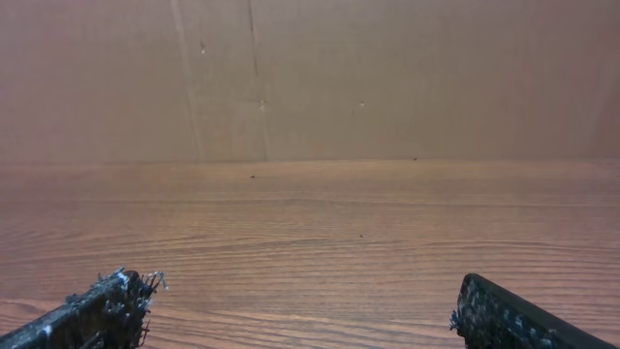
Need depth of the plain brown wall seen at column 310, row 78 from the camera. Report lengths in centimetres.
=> 57.8 centimeters
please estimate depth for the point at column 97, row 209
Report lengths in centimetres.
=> 51.5 centimeters
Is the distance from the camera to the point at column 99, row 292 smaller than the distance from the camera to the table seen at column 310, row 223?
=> yes
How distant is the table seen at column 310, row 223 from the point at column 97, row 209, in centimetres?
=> 35.9 centimeters
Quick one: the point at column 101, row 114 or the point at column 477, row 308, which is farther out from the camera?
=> the point at column 101, row 114
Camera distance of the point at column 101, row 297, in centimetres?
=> 7.3 centimeters
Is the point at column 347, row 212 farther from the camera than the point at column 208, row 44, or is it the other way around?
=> the point at column 208, row 44
